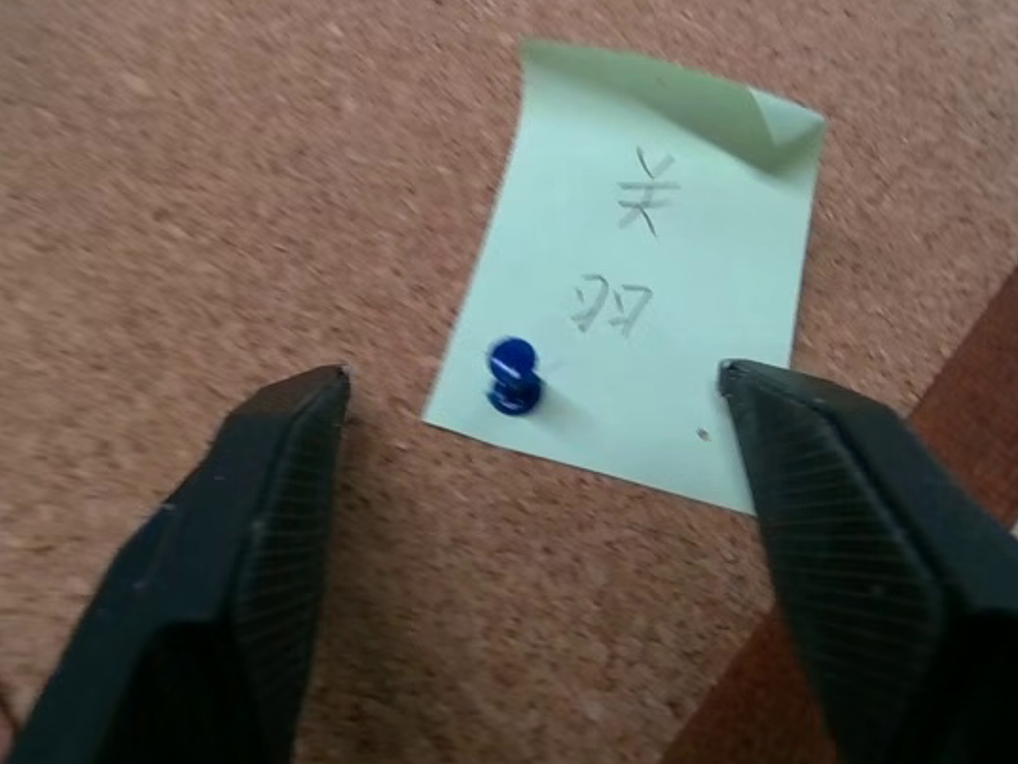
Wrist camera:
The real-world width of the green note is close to 5.3 centimeters.
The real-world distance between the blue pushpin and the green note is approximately 3.1 centimeters.
